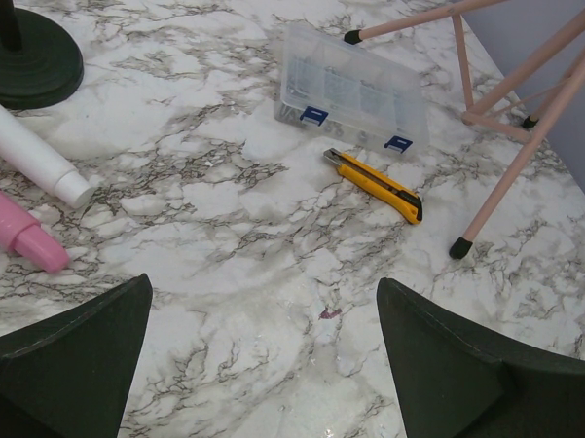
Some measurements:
Question: If air were blown at the pink microphone seen at (5, 220) from the photo's middle outward, which way would the pink microphone seen at (5, 220) be pushed, right or left?
Answer: Left.

Question: In top-left-origin pixel coordinates, is the y of the white microphone seen at (18, 142) minus the y of the pink microphone seen at (5, 220) positive or negative?
Answer: Negative.

Question: If paint floods the photo upward from the bottom, does the pink microphone seen at (5, 220) stay clear of it longer than the white microphone seen at (18, 142)?
Answer: No.

Question: Scanning sideways across the image, starting from which edge, left or right, would the pink microphone seen at (5, 220) turn up later?
Answer: Right.

